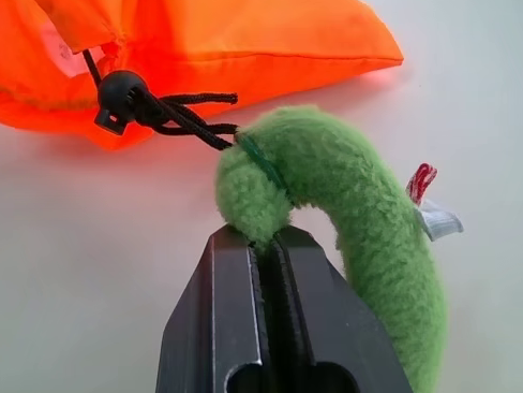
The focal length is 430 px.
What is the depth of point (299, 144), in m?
0.09
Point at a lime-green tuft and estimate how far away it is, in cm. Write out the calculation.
Location: (331, 169)
Edge pixels: (244, 130), (445, 322)
Span in pixels = sqrt((445 - 244)**2 + (322 - 130)**2) = 278 px
True span ~ 5.9 cm
Depth = focal length * true span / span in pixels = 430 * 5.9 / 278 = 9.1 cm
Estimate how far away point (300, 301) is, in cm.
6.8
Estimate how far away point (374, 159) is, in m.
0.09
